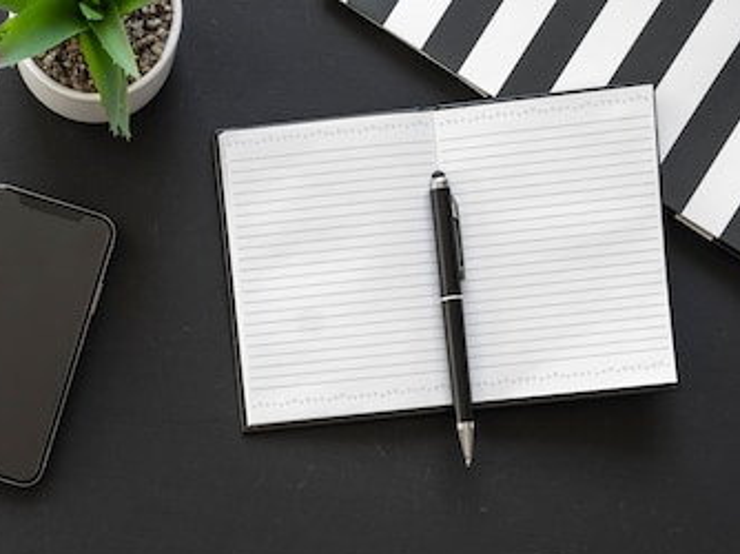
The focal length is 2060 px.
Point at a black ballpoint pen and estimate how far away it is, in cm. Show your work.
Position in the image: (453, 309)
Edge pixels: (439, 171), (468, 464)
Apparent span = sqrt((468 - 439)**2 + (464 - 171)**2) = 294 px
Physical span ~ 14.3 cm
Depth = focal length * physical span / apparent span = 2060 * 14.3 / 294 = 100.2 cm
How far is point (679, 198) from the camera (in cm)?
101.5
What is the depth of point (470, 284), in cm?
101.3
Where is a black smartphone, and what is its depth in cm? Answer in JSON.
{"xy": [12, 335], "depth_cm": 102.2}
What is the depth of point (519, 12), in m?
1.025
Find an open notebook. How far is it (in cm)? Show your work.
Position in the image: (386, 278)
Edge pixels: (231, 278), (661, 229)
Apparent span = sqrt((661 - 231)**2 + (278 - 229)**2) = 433 px
Physical span ~ 21.3 cm
Depth = focal length * physical span / apparent span = 2060 * 21.3 / 433 = 101.3 cm
